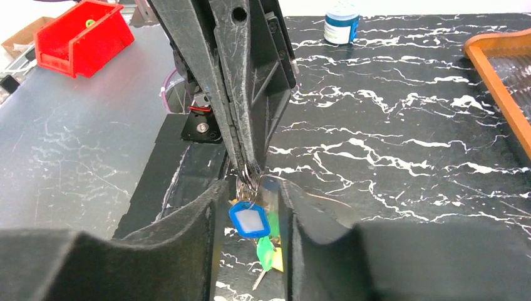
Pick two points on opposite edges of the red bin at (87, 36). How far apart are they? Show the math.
True span ~ 19.4 cm
Opposite edges: (42, 67), (121, 15)
Span in pixels = sqrt((121 - 42)**2 + (67 - 15)**2) = 95 px
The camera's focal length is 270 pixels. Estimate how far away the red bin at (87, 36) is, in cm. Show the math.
Distance = focal length * true span / span in pixels = 270 * 19.4 / 95 = 55.1 cm
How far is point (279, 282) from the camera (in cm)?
30.5
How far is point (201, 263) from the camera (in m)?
0.094
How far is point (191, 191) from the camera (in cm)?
38.7
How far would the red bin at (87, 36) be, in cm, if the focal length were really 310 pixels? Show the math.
Distance = focal length * true span / span in pixels = 310 * 19.4 / 95 = 63.3 cm
